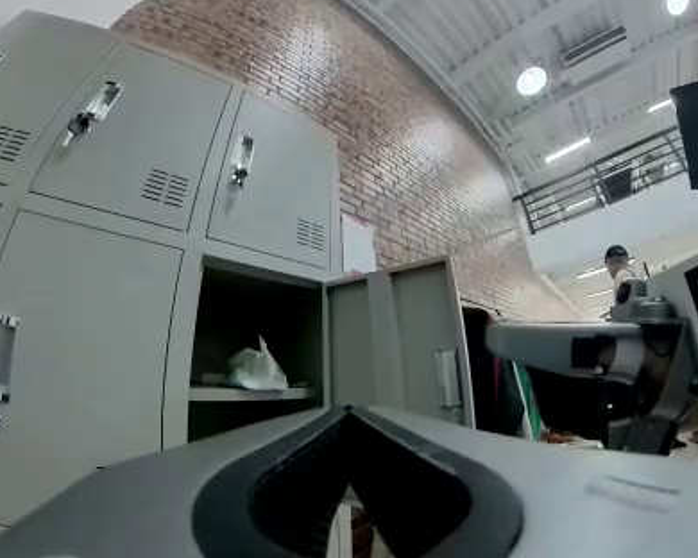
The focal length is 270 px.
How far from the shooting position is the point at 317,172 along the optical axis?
63.3cm

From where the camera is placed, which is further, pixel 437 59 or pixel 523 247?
pixel 523 247

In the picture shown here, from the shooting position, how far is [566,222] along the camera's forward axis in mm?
3615

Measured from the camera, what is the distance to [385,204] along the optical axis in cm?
155.6

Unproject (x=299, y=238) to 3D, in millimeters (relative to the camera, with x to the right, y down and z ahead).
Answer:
(-100, -83, 541)

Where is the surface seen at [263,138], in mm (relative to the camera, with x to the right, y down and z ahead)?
(-188, -315, 549)

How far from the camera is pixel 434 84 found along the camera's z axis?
126.88 inches

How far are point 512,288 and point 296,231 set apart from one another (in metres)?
3.04

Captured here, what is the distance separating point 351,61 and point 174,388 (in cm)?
251.7

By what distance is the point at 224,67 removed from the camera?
1.03 m

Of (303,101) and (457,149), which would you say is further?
(457,149)

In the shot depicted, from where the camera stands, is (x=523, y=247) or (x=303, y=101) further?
(x=523, y=247)

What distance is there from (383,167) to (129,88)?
150.7cm

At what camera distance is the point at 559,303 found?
421.4 centimetres

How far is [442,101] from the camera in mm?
3214

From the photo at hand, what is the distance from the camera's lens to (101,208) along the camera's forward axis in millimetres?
303

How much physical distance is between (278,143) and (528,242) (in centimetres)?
451.4

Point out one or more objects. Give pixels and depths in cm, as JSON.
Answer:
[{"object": "bag", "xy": [255, 367], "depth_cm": 45.7}]
